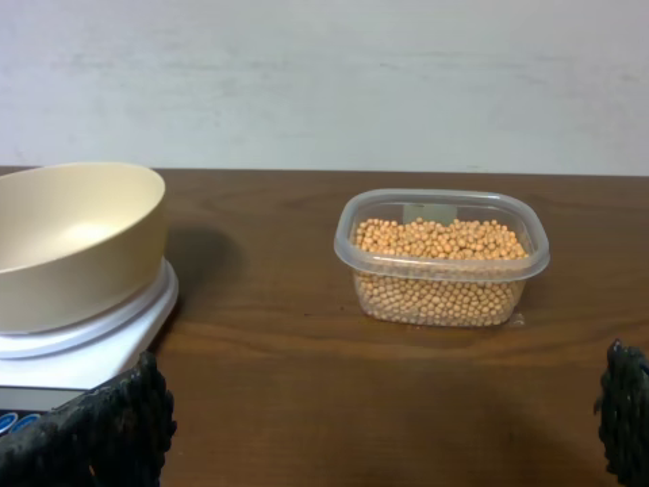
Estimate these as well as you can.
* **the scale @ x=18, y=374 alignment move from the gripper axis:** left by 23.4 centimeters, down by 12.5 centimeters
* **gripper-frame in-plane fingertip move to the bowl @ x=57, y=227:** left by 27.5 centimeters, down by 7.3 centimeters
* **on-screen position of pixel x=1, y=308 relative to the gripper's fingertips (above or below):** above
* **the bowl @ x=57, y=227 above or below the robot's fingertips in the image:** above
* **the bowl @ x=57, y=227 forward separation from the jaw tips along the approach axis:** 27.0 centimeters
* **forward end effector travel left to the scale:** 14.8 centimeters
